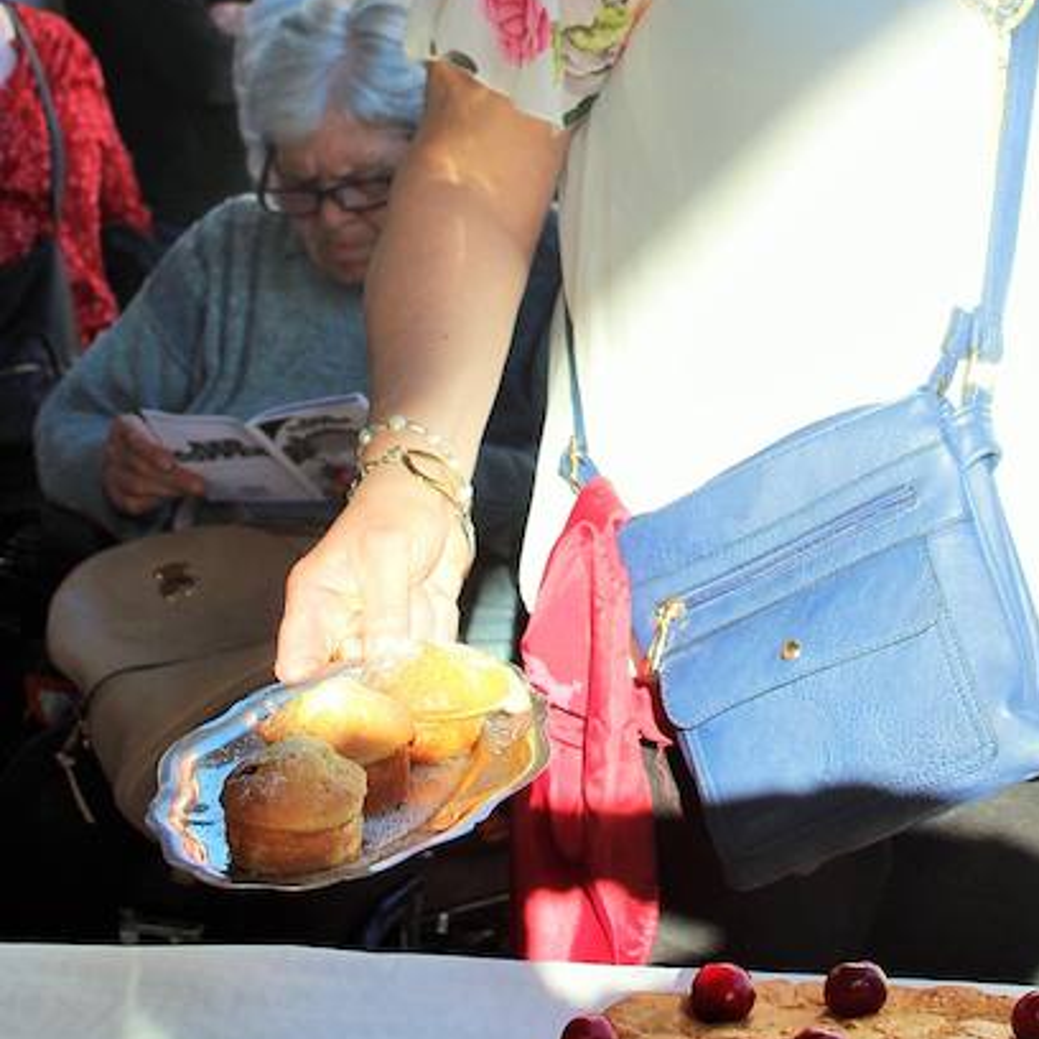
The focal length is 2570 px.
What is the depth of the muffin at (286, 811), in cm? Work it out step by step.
Edges: (223, 811), (364, 811)
Real span ≈ 7.9 cm
Span in pixels = 364 − 223 = 141 px
Depth = focal length × real span / span in pixels = 2570 × 7.9 / 141 = 144.0 cm
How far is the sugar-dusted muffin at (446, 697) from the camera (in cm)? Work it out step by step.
Edges: (411, 754), (524, 683)
Real span ≈ 7.7 cm
Span in pixels = √((524 − 411)² + (754 − 683)²) = 133 px
Depth = focal length × real span / span in pixels = 2570 × 7.7 / 133 = 148.8 cm
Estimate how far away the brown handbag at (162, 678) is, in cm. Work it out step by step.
Edges: (309, 534), (101, 772)
Real span ≈ 32.7 cm
Span in pixels = √((309 − 101)² + (772 − 534)²) = 316 px
Depth = focal length × real span / span in pixels = 2570 × 32.7 / 316 = 265.9 cm
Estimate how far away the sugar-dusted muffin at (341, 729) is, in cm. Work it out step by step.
Edges: (280, 706), (407, 798)
Real span ≈ 8.9 cm
Span in pixels = √((407 − 280)² + (798 − 706)²) = 157 px
Depth = focal length × real span / span in pixels = 2570 × 8.9 / 157 = 145.7 cm
